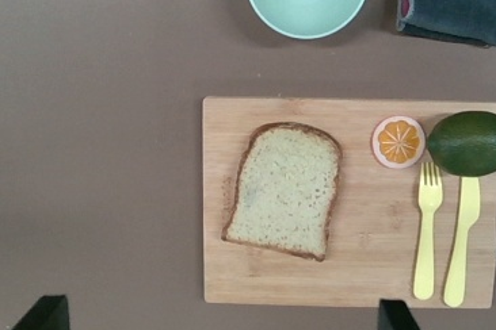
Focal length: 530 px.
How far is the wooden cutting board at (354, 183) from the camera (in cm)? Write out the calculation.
Physical size ≈ 24.1 cm
Edges: (353, 306), (356, 101)
Apparent size = √((356 − 353)² + (306 − 101)²) = 205 px
Distance from the camera = focal length × physical size ÷ apparent size = 530 × 24.1 ÷ 205 = 62.3 cm
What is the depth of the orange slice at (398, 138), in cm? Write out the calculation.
Physical size ≈ 5.7 cm
Edges: (398, 116), (398, 168)
Apparent size = 168 − 116 = 52 px
Distance from the camera = focal length × physical size ÷ apparent size = 530 × 5.7 ÷ 52 = 58.1 cm
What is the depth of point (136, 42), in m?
0.575
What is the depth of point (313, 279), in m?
0.603
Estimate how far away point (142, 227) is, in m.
0.608
